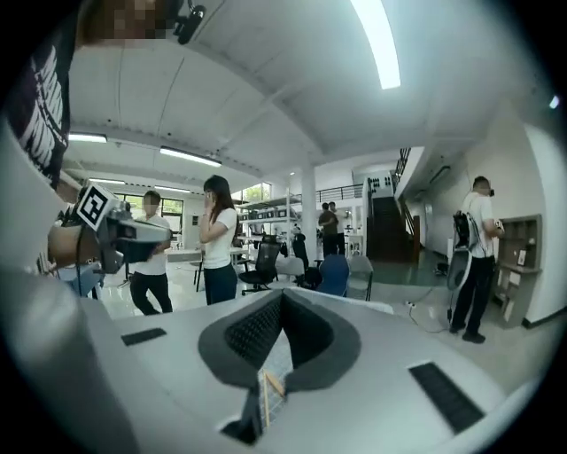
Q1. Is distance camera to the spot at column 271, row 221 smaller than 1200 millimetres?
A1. no

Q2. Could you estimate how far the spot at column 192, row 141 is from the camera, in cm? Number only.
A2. 199.1

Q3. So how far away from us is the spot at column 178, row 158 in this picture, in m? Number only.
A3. 2.438

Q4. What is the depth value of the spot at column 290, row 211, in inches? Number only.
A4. 96.6

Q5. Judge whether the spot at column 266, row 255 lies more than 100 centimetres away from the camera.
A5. yes

